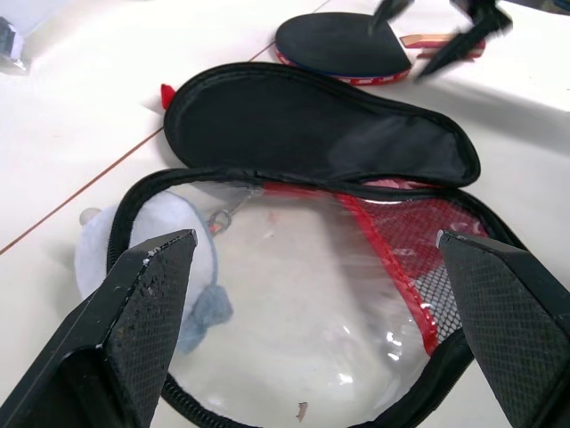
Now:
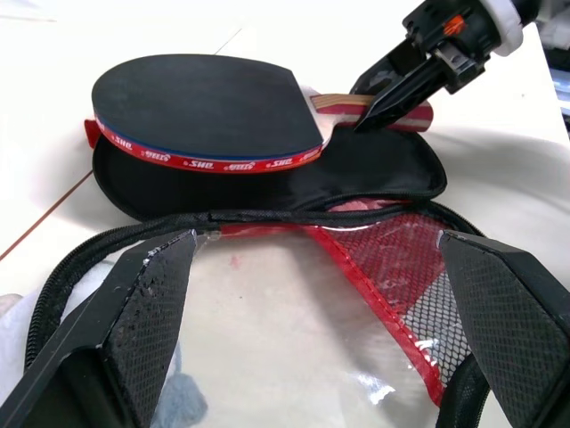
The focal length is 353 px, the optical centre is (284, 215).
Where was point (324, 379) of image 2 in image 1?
[334, 320]
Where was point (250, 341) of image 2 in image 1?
[276, 279]
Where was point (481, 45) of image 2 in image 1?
moved
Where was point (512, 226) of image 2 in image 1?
[541, 224]
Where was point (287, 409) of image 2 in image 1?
[298, 337]
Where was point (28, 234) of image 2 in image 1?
[110, 169]
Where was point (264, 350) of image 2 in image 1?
[287, 289]
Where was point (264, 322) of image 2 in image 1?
[290, 267]
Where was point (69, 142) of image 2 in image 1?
[148, 99]
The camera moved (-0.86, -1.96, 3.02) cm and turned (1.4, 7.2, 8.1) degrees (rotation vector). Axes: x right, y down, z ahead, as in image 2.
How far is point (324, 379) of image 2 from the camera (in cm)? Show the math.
Same point in image 1: (334, 320)
Lens distortion: small
Corrected for the turn = (334, 320) rotated by (-1.4, -7.2, -8.1) degrees = (304, 323)
Shift in y = 323 - 379 = -56 px
Pixels from centre = 323 - 215 = 108 px
Depth = (focal length * move down - pixels from centre * move ahead) / shift = (353 * (-1.96) - 108 * 3.02) / (-56) = (-691.88 - 326.16) / (-56) = -1018.04 / (-56) = 18.2 cm
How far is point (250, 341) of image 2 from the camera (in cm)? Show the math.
Same point in image 1: (276, 279)
Lens distortion: small
Corrected for the turn = (276, 279) rotated by (-1.4, -7.2, -8.1) degrees = (241, 292)
Shift in y = 292 - 341 = -49 px
Pixels from centre = 292 - 215 = 77 px
Depth = (focal length * move down - pixels from centre * move ahead) / shift = (353 * (-1.96) - 77 * 3.02) / (-49) = (-691.88 - 232.54) / (-49) = -924.42 / (-49) = 18.9 cm
